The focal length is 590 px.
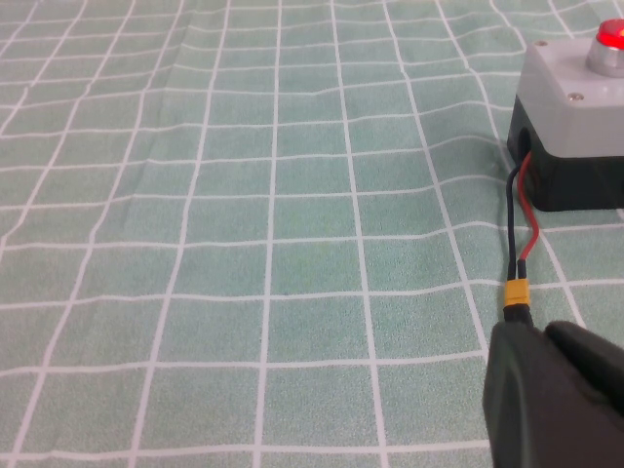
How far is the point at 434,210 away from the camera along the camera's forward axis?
34.3 cm

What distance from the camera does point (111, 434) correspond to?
0.859 ft

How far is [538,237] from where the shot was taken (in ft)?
1.03

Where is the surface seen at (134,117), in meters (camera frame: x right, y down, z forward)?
(-0.141, -0.096, 0.468)

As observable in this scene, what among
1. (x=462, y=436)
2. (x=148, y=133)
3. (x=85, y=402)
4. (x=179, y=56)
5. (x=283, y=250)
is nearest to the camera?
(x=462, y=436)

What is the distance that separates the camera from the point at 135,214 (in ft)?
1.24

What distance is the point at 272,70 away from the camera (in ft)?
1.65

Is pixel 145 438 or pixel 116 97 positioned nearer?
pixel 145 438

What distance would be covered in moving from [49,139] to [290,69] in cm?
19.8

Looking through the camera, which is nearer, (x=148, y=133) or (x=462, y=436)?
(x=462, y=436)

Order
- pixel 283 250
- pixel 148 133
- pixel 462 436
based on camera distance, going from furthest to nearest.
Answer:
pixel 148 133
pixel 283 250
pixel 462 436

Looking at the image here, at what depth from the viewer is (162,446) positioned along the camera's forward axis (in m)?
0.25

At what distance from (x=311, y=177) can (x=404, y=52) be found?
17.9 centimetres

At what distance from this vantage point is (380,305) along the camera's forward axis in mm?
295

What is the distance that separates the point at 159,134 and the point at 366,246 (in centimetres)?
20.3

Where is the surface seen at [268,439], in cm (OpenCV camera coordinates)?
(-1.9, 8.4, 25.0)

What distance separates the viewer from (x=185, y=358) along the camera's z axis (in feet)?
0.94

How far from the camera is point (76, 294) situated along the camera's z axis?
33.0 cm

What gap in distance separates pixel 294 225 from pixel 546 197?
0.14 metres

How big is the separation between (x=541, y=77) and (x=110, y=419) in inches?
10.75

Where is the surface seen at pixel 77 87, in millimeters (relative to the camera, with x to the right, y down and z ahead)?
(-204, -132, 516)

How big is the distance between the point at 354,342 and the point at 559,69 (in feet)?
0.58

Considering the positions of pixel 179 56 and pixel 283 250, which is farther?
pixel 179 56
